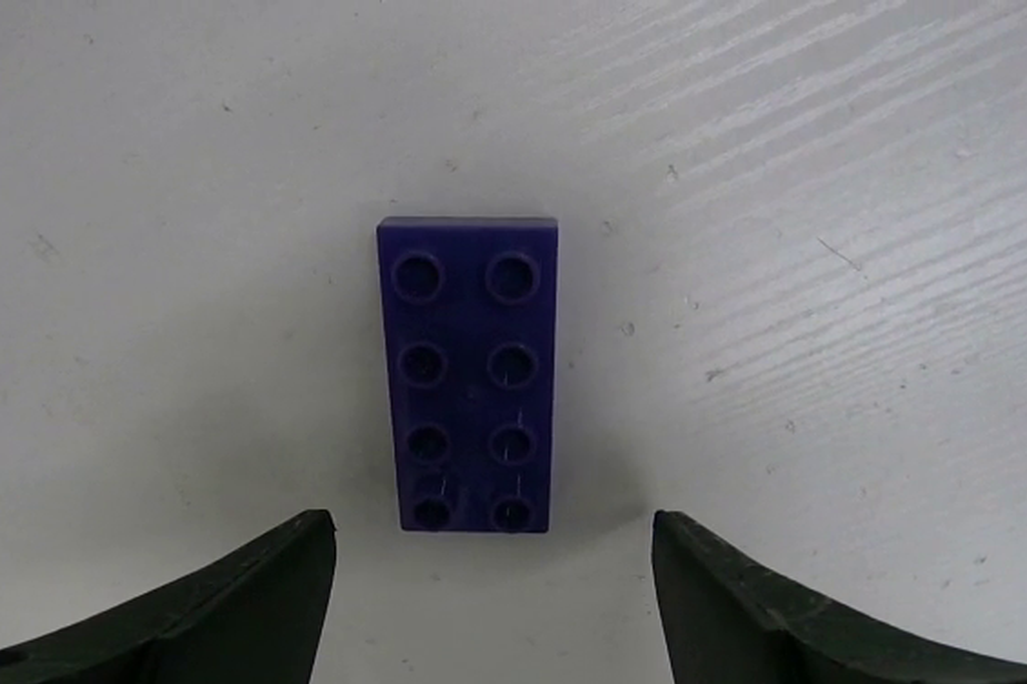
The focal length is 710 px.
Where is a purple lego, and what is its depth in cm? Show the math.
Position in the image: (468, 282)
Edges: (389, 375), (553, 375)
Size in pixels = 553 - 389 = 164 px
Real size: about 3.0 cm
Depth = focal length * real size / size in pixels = 710 * 3.0 / 164 = 13.0 cm
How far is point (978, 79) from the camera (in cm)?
11.4
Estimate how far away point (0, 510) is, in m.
0.161
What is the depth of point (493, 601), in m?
0.169
